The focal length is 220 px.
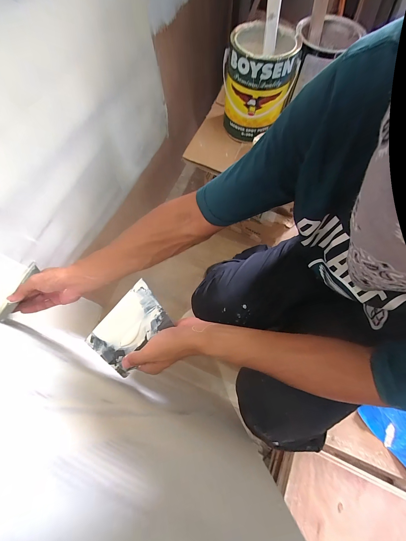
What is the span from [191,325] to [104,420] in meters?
0.15

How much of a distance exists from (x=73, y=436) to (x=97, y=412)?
0.06 meters

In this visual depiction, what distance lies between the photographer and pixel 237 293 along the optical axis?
15.73 inches

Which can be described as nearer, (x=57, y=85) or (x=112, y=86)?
(x=57, y=85)

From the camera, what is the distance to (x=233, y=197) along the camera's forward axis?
12.07 inches

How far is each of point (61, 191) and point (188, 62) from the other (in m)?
0.83

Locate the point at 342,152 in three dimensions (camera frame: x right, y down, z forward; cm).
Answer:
(13.9, -11.7, 22.2)

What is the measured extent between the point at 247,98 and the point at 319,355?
24.14 inches

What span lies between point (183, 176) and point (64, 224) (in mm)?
678

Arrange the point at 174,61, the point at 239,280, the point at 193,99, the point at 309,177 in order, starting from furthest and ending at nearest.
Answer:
the point at 193,99, the point at 174,61, the point at 239,280, the point at 309,177

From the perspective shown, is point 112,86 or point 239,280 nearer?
point 239,280

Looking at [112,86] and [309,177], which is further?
[112,86]

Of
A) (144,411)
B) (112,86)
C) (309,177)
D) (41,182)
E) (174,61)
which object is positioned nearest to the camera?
(309,177)

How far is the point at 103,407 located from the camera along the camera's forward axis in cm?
24.2

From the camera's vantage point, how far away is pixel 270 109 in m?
0.58

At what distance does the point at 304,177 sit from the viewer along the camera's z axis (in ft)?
0.82

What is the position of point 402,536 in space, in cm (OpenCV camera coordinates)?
(44.6, 59.5, 50.0)

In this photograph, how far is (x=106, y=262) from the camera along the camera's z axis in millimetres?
406

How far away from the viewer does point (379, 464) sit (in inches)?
26.00

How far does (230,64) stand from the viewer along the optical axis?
21.35 inches

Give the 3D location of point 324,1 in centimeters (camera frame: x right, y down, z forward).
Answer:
(28.9, -64.3, 53.2)

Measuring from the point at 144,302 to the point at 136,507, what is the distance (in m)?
0.25

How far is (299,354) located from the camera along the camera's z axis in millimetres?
290
